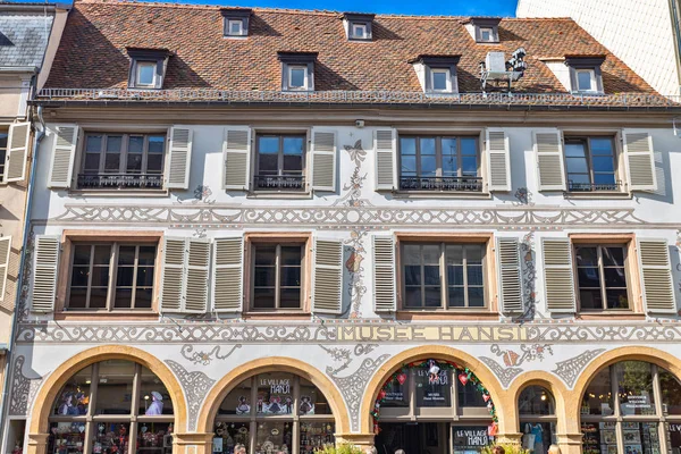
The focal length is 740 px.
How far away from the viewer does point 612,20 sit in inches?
833

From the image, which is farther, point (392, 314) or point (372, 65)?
point (372, 65)

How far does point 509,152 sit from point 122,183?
9.01m

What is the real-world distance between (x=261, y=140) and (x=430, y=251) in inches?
188

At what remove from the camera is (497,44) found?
21.3 m

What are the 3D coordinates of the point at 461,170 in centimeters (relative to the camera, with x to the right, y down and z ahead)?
(285, -133, 1742)

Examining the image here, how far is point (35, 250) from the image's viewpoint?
53.5ft

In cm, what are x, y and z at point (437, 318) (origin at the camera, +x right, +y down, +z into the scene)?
(214, 202, 1628)

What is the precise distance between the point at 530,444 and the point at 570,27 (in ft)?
42.8

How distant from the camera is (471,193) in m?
17.1

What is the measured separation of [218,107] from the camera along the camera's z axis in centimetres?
1725

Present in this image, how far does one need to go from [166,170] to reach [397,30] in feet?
28.8

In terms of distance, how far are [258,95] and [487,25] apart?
801 centimetres

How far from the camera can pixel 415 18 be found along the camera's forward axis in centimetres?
2259

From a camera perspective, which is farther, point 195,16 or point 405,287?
point 195,16

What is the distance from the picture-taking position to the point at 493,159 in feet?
56.4

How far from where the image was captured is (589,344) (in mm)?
16250

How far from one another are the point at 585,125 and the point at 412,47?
18.6 feet

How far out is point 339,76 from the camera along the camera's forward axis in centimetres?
1894

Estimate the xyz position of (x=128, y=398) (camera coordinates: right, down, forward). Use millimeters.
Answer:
(-4570, 3713, 15930)
